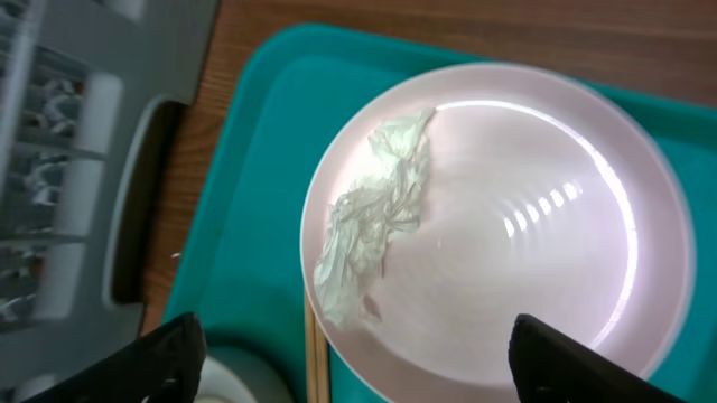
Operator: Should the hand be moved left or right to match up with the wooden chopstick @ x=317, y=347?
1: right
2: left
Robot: 2
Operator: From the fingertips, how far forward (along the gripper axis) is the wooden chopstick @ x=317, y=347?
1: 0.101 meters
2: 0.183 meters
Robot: 1
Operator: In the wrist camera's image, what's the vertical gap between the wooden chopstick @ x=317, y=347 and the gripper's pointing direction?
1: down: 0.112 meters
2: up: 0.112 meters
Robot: 1
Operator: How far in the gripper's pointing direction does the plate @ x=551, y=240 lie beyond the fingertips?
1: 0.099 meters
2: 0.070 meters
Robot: 1
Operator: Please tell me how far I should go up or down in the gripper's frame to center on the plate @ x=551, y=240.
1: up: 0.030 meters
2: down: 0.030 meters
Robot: 2
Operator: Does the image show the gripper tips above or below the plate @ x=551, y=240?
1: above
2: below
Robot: 2
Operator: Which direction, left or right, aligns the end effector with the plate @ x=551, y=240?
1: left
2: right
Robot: 2
